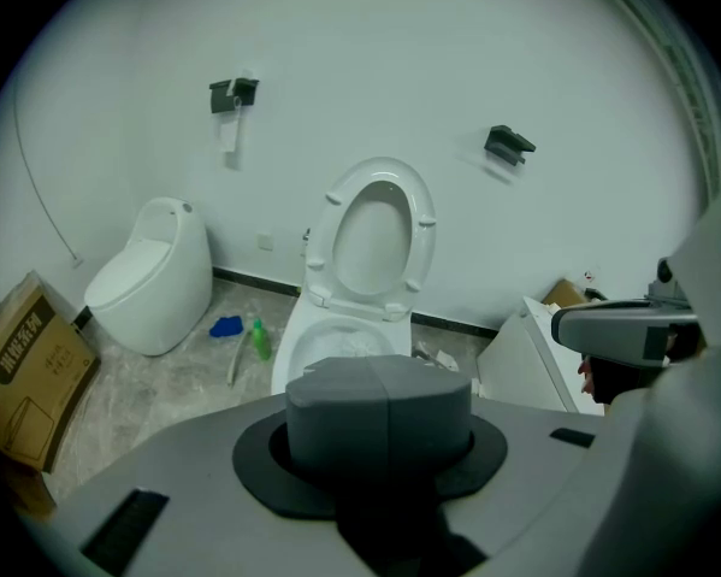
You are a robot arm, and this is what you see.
which farther the surface at x=226, y=234 vs the surface at x=466, y=141:
the surface at x=226, y=234
estimated depth of the surface at x=379, y=300:
55.6cm
the surface at x=246, y=146 distance from lens:
62.7cm
the surface at x=456, y=152 camera depth:
57.5cm
distance camera to the surface at x=338, y=336:
63.3cm
the surface at x=376, y=335 z-depth:
56.3cm
